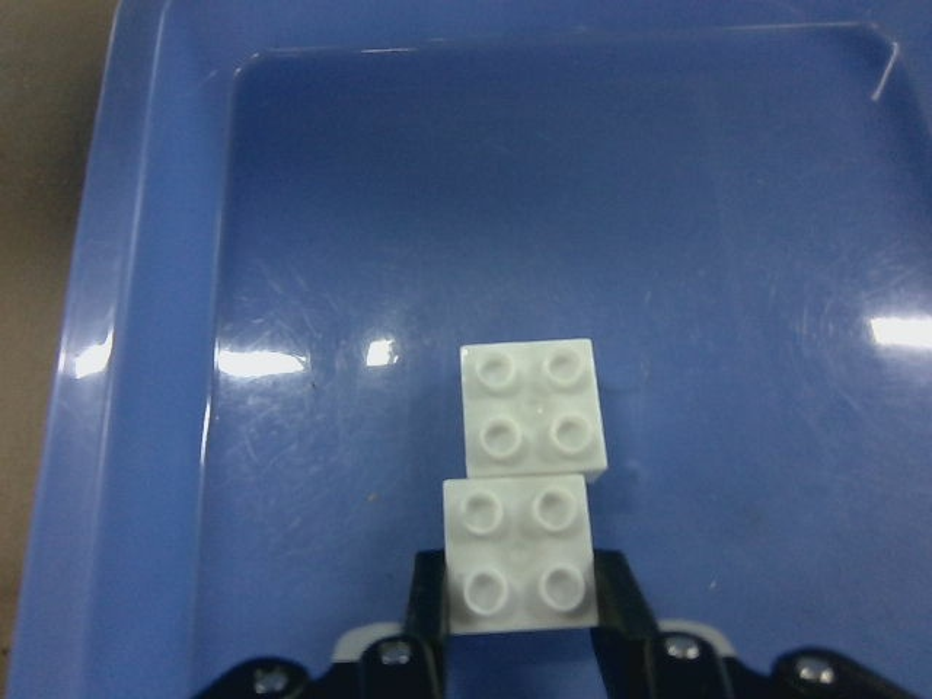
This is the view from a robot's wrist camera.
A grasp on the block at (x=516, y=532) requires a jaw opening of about 3.2 cm.
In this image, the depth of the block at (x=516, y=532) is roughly 14.8 cm.
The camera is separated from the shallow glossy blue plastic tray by 20.5 cm.
